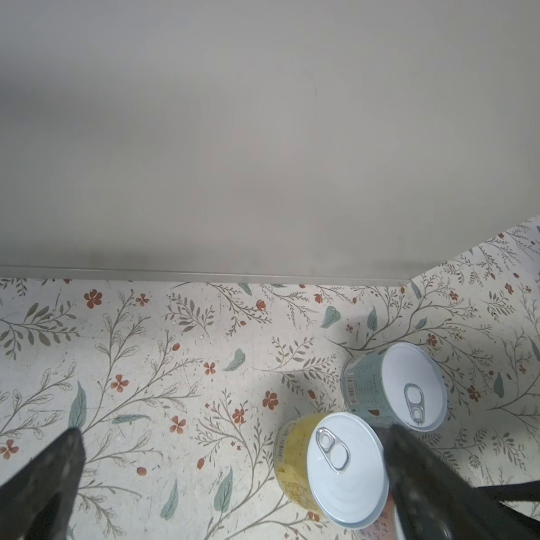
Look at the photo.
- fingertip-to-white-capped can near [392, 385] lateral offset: right 6.0 inches
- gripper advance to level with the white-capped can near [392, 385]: 5.7 inches
